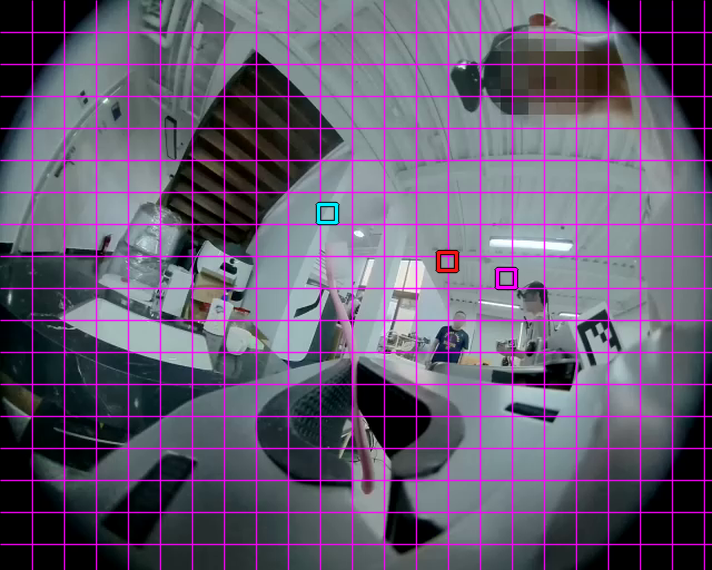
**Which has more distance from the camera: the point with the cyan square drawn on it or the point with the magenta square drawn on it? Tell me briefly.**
Looks like the point with the magenta square drawn on it.

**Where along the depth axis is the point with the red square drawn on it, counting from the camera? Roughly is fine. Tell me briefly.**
Maybe 3.2 m.

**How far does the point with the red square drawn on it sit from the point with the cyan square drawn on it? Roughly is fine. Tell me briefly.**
I'd say 2.8 m.

